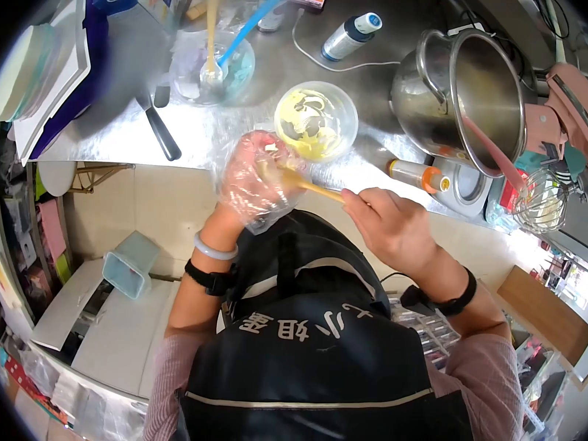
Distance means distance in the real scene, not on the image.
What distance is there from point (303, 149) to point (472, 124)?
0.980 ft

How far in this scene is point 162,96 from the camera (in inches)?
11.99

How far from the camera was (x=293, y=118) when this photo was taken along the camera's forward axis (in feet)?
1.181

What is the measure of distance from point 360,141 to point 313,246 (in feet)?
0.717

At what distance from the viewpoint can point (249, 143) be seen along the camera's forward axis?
0.754 ft

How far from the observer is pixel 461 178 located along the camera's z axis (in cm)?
43.3

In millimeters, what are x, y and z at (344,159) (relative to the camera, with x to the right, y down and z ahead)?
(93, -115, 407)

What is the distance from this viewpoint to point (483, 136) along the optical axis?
0.251m

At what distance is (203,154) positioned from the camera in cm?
35.5

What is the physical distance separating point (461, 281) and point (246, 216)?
0.279m

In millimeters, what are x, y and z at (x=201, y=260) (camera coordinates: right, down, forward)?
(-128, 54, 290)

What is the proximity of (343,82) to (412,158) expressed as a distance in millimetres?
220

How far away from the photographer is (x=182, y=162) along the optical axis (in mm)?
355

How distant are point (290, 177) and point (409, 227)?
5.88 inches

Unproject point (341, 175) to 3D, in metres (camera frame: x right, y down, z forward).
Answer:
(0.089, -0.086, 0.415)

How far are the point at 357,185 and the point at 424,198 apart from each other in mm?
195

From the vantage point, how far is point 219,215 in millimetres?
282

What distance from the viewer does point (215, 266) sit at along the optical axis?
0.292 metres
